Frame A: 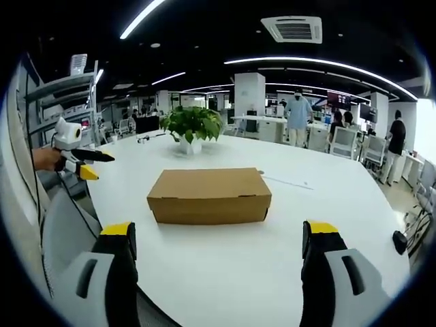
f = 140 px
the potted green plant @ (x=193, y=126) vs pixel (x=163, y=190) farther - the potted green plant @ (x=193, y=126)
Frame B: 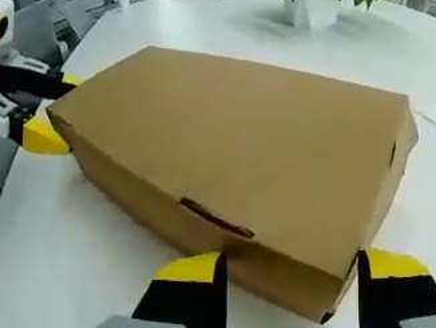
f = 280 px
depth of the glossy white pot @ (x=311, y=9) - 55.2 cm
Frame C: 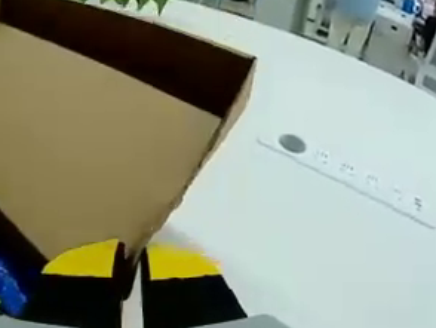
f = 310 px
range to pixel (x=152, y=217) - 16.3 cm
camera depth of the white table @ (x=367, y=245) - 30.9 cm
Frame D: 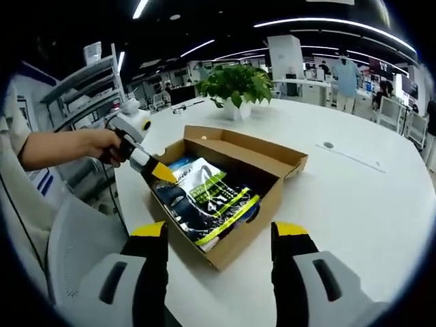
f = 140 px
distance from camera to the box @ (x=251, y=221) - 16.7 cm
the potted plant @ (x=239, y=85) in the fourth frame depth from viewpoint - 56.3 cm
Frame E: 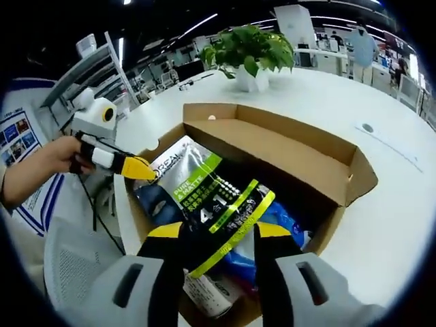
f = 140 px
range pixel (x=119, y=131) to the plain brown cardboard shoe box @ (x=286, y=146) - 104.4 cm
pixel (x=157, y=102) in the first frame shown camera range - 558.0 cm
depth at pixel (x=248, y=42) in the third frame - 72.7 cm
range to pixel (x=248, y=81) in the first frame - 498.9 cm
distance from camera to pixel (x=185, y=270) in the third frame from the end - 9.7 cm
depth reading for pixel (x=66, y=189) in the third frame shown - 16.0 cm
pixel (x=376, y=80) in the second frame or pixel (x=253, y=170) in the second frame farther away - pixel (x=376, y=80) in the second frame
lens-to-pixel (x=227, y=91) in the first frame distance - 560.9 cm
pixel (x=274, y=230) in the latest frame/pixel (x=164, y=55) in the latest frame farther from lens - pixel (x=164, y=55) in the latest frame
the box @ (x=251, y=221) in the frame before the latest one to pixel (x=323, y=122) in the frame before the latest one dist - 65.6 cm
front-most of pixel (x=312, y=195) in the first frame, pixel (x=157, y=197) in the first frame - pixel (x=157, y=197) in the first frame
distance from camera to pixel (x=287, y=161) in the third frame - 39.1 cm
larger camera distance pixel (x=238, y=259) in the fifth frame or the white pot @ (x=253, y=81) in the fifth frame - the white pot @ (x=253, y=81) in the fifth frame
